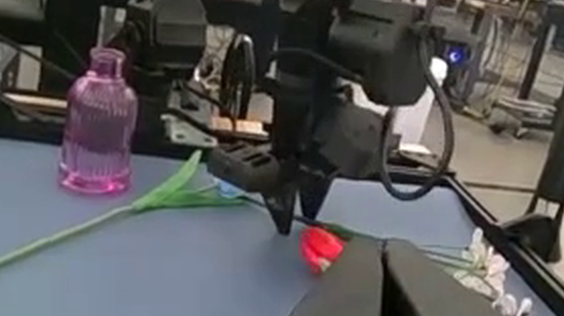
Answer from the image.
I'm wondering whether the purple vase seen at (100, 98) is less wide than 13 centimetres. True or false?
True.
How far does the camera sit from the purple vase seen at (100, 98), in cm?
56.7 centimetres.
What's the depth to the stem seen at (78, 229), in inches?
20.6 inches.
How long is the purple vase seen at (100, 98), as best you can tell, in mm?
129 millimetres.
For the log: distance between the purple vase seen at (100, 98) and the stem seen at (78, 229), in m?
0.119 metres.
